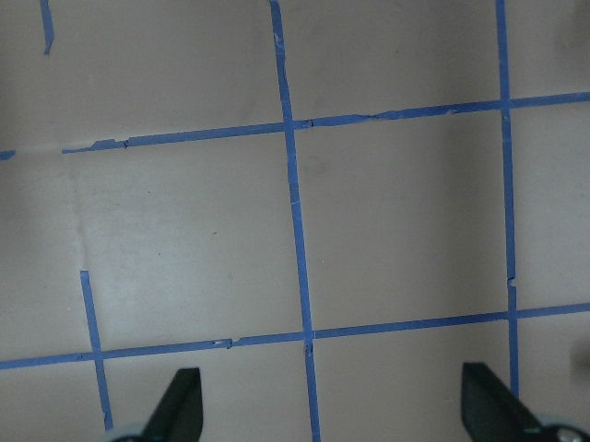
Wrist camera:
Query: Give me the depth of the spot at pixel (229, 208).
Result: about 48.0 centimeters
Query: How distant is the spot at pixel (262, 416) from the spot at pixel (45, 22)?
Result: about 50.4 centimeters
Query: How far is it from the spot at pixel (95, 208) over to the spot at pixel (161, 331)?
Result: about 15.9 centimeters
